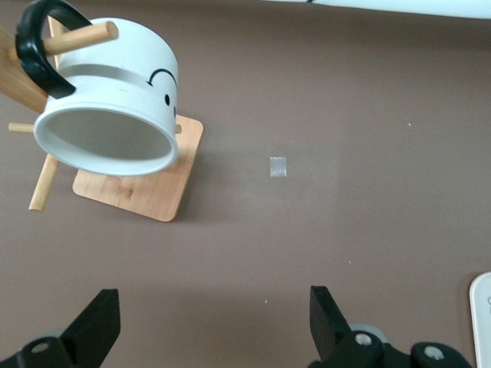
Point to a wooden peg, then give the depth in centimetres. Don't guess: give 'null' if it isn't shown.
=> (80,37), 17.1 centimeters
